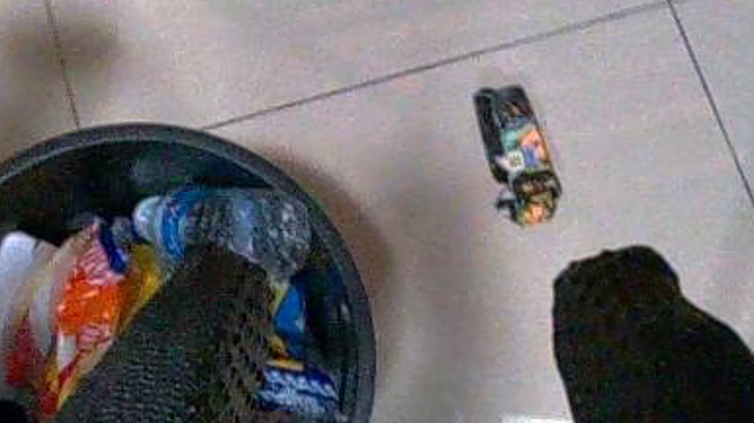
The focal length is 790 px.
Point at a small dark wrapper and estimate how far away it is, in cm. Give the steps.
Position in the image: (518, 155)
Edge pixels: (504, 87), (534, 221)
Size in the image = sqrt((534 - 504)^2 + (221 - 87)^2) = 137 px
Real size ≈ 12.0 cm
Depth = focal length * real size / size in the image = 790 * 12.0 / 137 = 69.2 cm
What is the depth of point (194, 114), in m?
0.69
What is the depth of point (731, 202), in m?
0.70
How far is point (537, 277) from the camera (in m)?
0.68
